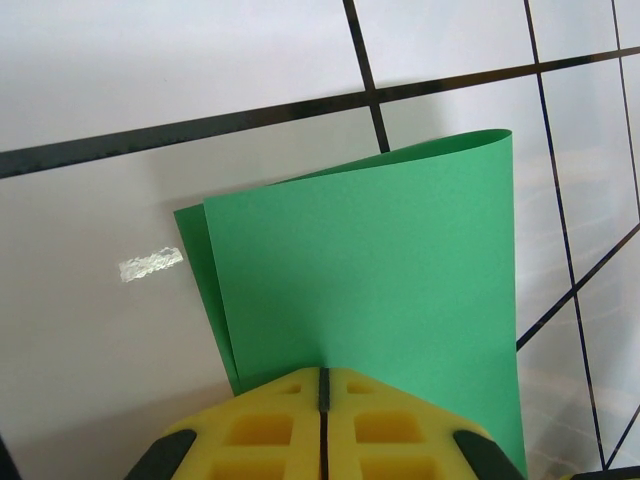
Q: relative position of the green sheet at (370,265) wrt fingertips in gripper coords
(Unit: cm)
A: 1.1cm right, 2.5cm up, 1.4cm forward
